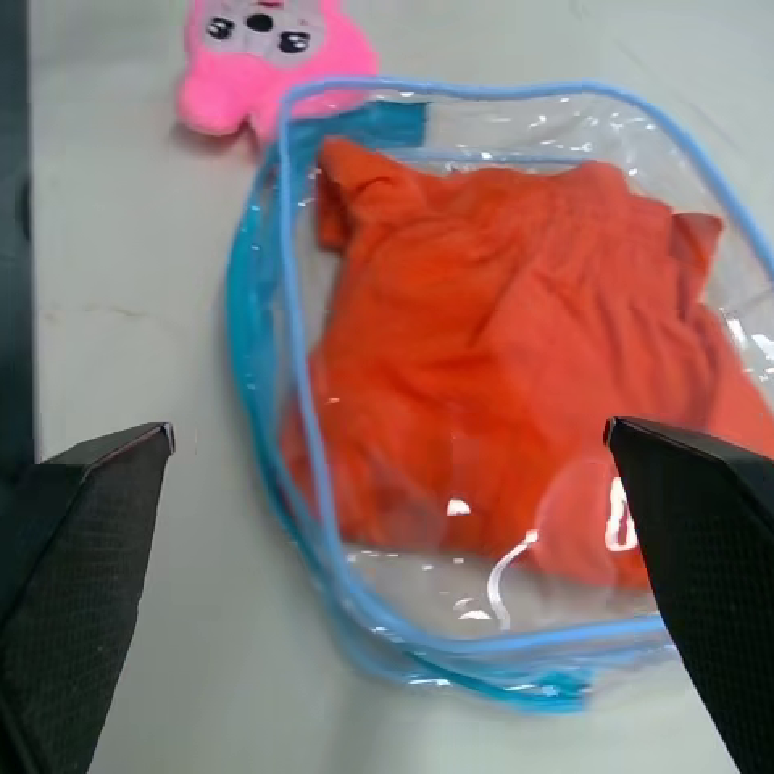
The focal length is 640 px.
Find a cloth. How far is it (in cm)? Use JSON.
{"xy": [513, 310], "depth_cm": 23.3}
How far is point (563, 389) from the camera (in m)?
0.222
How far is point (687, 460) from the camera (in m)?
0.081
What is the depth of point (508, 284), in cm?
24.1
